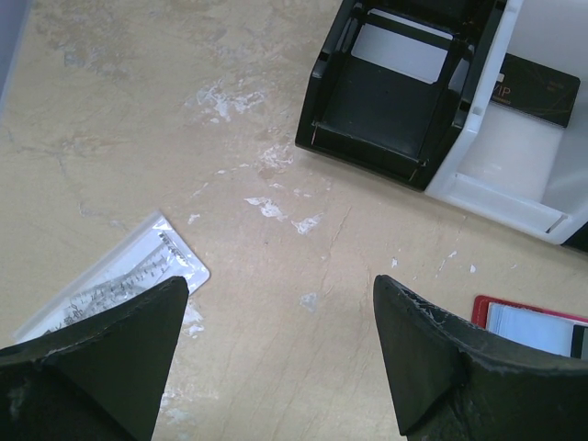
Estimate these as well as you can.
Measured from the camera, the closer of point (436, 404) and point (204, 146) is point (436, 404).
The camera depth at point (454, 49) is 34.1 centimeters.
Point (58, 346) sits 7.5 centimeters from the camera.
The photo places point (406, 360) at a depth of 10.5 centimeters.
Measured from the camera, point (237, 372) is 31.9 centimeters away.
